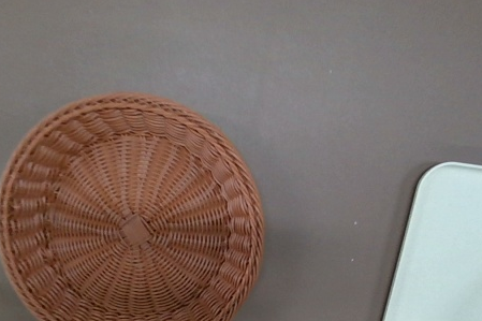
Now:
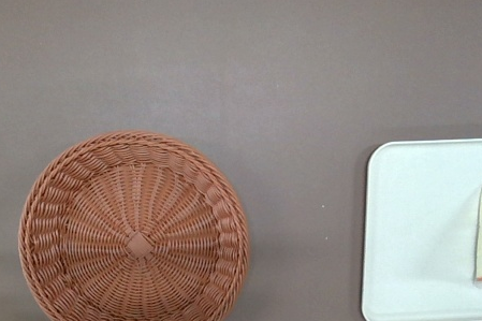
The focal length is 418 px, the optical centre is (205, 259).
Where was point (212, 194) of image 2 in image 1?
[229, 187]
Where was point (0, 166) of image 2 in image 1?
out of view
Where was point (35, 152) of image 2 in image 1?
[34, 102]
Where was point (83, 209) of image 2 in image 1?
[78, 178]
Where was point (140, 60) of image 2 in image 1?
[172, 12]
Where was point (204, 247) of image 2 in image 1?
[210, 246]
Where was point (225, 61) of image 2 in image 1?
[274, 31]
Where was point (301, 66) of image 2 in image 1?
[362, 52]
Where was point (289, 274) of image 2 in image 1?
[301, 293]
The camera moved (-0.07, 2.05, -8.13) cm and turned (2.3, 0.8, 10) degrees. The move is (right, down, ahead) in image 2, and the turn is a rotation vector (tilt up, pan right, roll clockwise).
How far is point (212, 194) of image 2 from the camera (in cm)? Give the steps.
Same point in image 1: (229, 187)
Lens distortion: small
Without the rotation = (229, 187) rotated by (-2.3, -0.8, -10) degrees = (212, 202)
Disparity in y = 202 - 194 = 8 px, too small to triangulate
Depth ≈ 54.6 cm
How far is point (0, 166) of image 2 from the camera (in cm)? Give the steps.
Same point in image 1: out of view, so can't triangulate
Depth ≈ 55.5 cm
